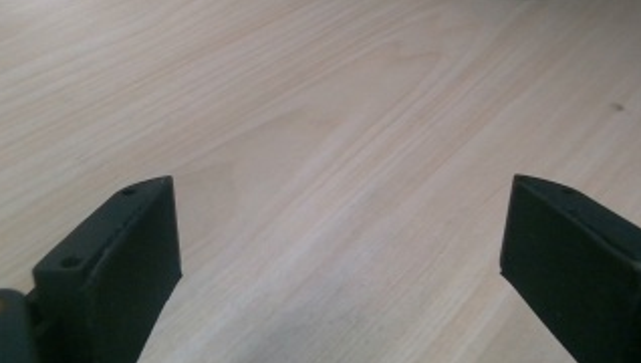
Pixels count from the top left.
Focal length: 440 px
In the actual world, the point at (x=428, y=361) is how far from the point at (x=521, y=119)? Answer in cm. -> 13.1
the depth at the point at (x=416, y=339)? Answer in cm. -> 15.7
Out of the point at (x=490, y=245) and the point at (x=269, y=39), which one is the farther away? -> point at (x=269, y=39)
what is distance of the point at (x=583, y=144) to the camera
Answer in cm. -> 21.5
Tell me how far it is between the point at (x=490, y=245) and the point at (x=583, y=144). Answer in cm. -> 8.0
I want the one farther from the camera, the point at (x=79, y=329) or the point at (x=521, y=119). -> point at (x=521, y=119)
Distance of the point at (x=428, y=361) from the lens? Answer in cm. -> 15.3
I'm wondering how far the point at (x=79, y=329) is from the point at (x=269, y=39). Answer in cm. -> 20.8
